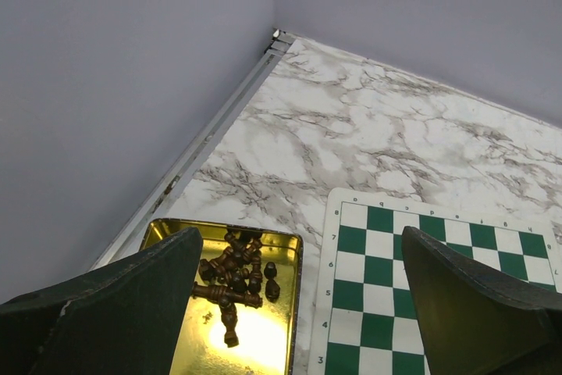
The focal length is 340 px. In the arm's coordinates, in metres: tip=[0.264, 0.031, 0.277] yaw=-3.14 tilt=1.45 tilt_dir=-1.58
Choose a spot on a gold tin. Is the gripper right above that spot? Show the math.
Gold tin: pixel (261, 355)
Where the gripper would land: (279, 340)
Offset right in the picture ≈ -0.017 m
Offset up in the picture ≈ -0.015 m
Picture right, in the arm's axes = (cos(yaw), sin(yaw)) = (cos(-3.14), sin(-3.14)) = (-1.000, -0.002)
Picture up, in the arm's axes = (-sin(yaw), cos(yaw)) = (0.002, -1.000)
Move = offset right × picture right + offset up × picture up = -0.017 × (-1.000, -0.002) + (-0.015) × (0.002, -1.000) = (0.017, 0.015) m
Goal = tip + move = (0.264, 0.031) + (0.017, 0.015) = (0.281, 0.046) m
Length of the move = √(0.017² + 0.015²) = 0.023 m
Lined up (within 0.02 m)? 0.023 ≥ 0.02, so no
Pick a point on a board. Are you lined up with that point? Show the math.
Board: pixel (365, 333)
Where the gripper would land: (279, 340)
Offset right in the picture ≈ 0.098 m
Offset up in the picture ≈ 0.009 m
Picture right, in the arm's axes = (cos(yaw), sin(yaw)) = (cos(-3.14), sin(-3.14)) = (-1.000, -0.002)
Picture up, in the arm's axes = (-sin(yaw), cos(yaw)) = (0.002, -1.000)
Move = offset right × picture right + offset up × picture up = 0.098 × (-1.000, -0.002) + 0.009 × (0.002, -1.000) = (-0.098, -0.009) m
Goal = tip + move = (0.264, 0.031) + (-0.098, -0.009) = (0.166, 0.022) m
Length of the move = √((-0.098)² + (-0.009)²) = 0.098 m
Lined up (within 0.02 m)? 0.098 ≥ 0.02, so no
